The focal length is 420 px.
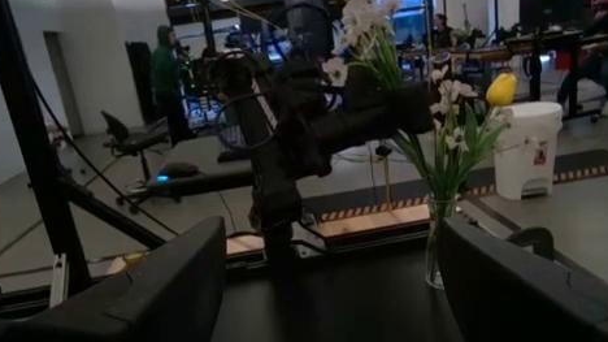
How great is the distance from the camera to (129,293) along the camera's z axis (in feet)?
0.214

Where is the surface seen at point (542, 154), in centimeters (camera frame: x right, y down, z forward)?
(159.9, -11.5, 283.5)

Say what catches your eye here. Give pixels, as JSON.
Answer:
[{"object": "vase", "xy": [435, 245]}, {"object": "white blossoms", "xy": [364, 17]}]

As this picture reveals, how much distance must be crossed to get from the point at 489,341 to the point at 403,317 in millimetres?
562

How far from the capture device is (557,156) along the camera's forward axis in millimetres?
3646

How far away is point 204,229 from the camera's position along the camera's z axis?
0.309 ft

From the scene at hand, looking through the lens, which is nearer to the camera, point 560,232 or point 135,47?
point 560,232

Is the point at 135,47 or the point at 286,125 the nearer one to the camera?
the point at 286,125

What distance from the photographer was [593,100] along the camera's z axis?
15.410ft

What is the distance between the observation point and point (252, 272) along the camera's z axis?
770 mm

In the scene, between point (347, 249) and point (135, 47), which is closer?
point (347, 249)

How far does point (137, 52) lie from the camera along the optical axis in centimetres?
551.5

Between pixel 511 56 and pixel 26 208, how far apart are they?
5350mm

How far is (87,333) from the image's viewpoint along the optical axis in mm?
53

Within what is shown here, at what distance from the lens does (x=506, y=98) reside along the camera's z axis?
0.601 m

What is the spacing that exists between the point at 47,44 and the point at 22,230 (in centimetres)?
301.2

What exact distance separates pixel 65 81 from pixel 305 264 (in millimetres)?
5938

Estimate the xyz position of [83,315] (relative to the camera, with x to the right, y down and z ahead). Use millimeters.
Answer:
(-31, 20, 59)
